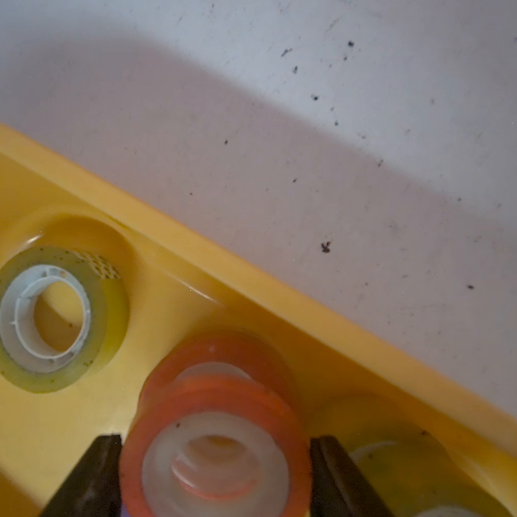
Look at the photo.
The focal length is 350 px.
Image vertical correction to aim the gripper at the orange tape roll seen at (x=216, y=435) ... up
